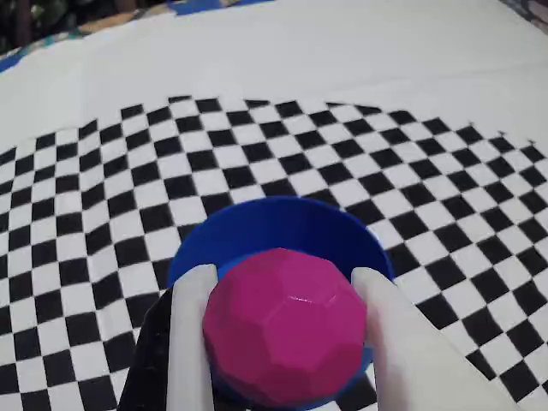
The camera's distance to the point at x=482, y=240 is greater than its distance to the point at x=64, y=366 by 0.073 m.
The depth of the point at x=175, y=42 is 0.444 m.
Depth-wise, of the point at x=253, y=350 and the point at x=41, y=326, the nearer is the point at x=253, y=350.
